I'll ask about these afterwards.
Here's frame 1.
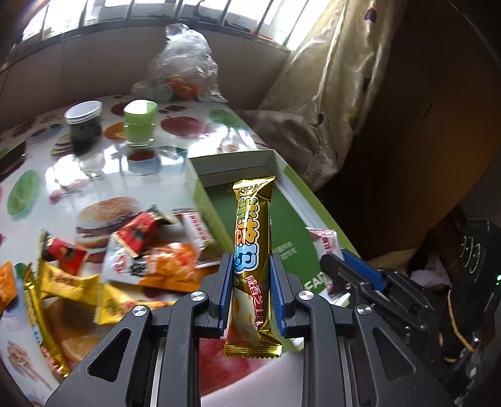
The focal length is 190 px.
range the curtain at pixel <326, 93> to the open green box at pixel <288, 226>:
19.5 inches
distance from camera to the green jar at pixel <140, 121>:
9.0 inches
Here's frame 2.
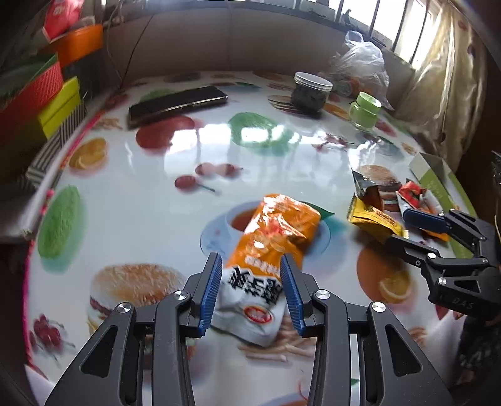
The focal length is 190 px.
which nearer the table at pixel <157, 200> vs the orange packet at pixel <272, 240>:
the orange packet
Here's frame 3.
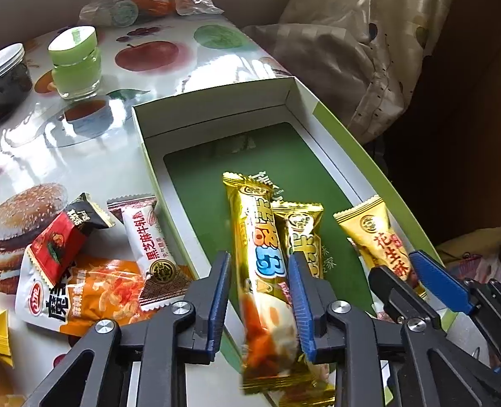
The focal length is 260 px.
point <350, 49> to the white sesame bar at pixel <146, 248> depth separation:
12.5 inches
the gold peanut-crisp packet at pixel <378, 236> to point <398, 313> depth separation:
1.6 inches
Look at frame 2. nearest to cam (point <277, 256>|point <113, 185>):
point <277, 256>
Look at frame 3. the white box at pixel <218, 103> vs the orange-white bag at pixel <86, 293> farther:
the white box
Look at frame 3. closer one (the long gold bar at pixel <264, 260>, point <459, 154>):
the long gold bar at pixel <264, 260>
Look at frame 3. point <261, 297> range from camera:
4.6 inches
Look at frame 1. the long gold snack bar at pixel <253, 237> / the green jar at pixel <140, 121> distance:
9.8 inches
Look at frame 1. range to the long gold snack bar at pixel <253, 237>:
4.6 inches
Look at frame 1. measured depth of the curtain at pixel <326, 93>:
19.5 inches
